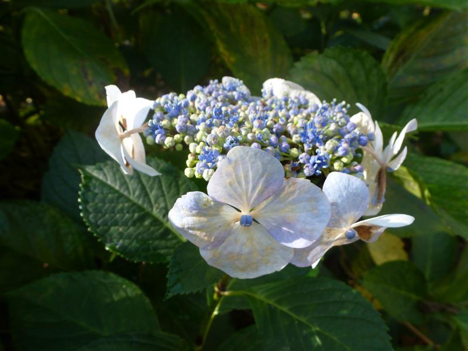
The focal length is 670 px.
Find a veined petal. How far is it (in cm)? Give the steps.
Location: (248, 253)
Edge pixels: (200, 253), (292, 252)
Size in the image = sqrt((292 - 200)^2 + (253 - 252)^2) = 92 px
Real size ≈ 2.7 cm
Distance from the camera = focal length * real size / size in the image = 670 * 2.7 / 92 = 19.7 cm
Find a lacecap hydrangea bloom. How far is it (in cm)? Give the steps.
Location: (260, 170)
Edge pixels: (98, 128), (412, 217)
Size in the image = sqrt((412 - 98)^2 + (217 - 128)^2) = 326 px
Real size ≈ 9.7 cm
Distance from the camera = focal length * real size / size in the image = 670 * 9.7 / 326 = 19.9 cm
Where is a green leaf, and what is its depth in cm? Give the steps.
Location: (133, 209)
Edge pixels: (82, 176), (183, 240)
Size in the image = sqrt((183 - 82)^2 + (240 - 176)^2) = 120 px
Real size ≈ 4.5 cm
Distance from the camera = focal length * real size / size in the image = 670 * 4.5 / 120 = 25.1 cm
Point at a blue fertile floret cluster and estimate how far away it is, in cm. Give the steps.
Location: (257, 129)
Edge pixels: (152, 119), (370, 140)
Size in the image = sqrt((370 - 152)^2 + (140 - 119)^2) = 219 px
Real size ≈ 6.8 cm
Distance from the camera = focal length * real size / size in the image = 670 * 6.8 / 219 = 20.8 cm
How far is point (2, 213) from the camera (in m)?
0.289
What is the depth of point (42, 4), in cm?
33.3
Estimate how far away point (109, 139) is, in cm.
20.7
